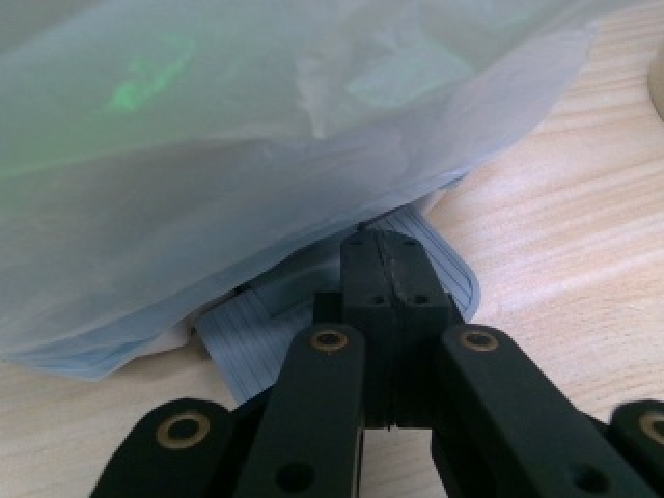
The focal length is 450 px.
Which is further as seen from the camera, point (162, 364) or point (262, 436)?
point (162, 364)

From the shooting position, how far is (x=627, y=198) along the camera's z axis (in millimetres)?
148

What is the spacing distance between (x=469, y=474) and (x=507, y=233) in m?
0.09

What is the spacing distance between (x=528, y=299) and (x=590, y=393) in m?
0.03

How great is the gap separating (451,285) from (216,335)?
5.4 cm

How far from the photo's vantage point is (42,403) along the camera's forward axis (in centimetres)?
11.3

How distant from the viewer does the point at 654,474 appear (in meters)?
0.05

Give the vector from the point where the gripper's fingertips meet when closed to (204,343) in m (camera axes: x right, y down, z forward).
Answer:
(-0.040, 0.013, -0.014)

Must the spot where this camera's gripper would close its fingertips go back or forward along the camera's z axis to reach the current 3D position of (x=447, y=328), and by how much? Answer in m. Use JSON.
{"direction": "back", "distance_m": 0.040}

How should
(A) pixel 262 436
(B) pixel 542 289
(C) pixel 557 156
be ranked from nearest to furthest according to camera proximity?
1. (A) pixel 262 436
2. (B) pixel 542 289
3. (C) pixel 557 156

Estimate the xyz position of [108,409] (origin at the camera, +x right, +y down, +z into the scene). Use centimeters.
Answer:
(-5.5, 4.0, 11.2)

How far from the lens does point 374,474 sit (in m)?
0.10

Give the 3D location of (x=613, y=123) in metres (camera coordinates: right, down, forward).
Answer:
(0.109, -0.048, 0.171)

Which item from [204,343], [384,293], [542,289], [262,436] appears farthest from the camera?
[542,289]

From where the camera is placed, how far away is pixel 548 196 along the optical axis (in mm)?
149

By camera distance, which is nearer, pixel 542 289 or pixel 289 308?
pixel 289 308

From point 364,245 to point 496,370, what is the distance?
0.150 feet

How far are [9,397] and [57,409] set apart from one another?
14mm

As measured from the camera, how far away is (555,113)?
0.17m

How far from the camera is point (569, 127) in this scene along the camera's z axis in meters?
0.17

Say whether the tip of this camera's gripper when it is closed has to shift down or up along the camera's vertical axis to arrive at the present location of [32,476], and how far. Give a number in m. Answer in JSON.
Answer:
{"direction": "down", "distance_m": 0.044}

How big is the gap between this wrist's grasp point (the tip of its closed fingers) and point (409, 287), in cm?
3.3

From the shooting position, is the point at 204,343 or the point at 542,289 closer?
the point at 204,343

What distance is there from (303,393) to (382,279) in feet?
0.11

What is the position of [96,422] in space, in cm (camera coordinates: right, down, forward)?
(-5.7, 4.2, 11.0)

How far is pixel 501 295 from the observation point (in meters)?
0.13

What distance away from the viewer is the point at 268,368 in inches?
3.68
